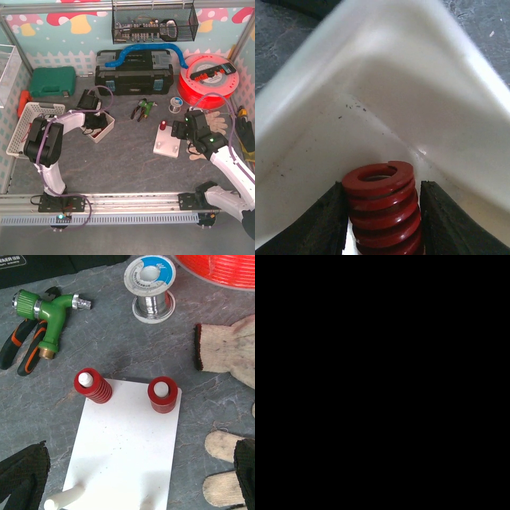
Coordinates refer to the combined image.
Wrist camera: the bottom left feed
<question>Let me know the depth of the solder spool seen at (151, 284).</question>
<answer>approx. 249 mm</answer>
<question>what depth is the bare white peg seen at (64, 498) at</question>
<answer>approx. 197 mm</answer>
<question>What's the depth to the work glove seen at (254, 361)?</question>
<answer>approx. 250 mm</answer>
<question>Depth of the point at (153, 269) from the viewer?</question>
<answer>approx. 256 mm</answer>
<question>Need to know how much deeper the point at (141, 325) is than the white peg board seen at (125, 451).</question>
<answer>approx. 61 mm</answer>
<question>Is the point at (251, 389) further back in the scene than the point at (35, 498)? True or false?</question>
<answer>true</answer>
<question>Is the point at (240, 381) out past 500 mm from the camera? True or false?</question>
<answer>false</answer>
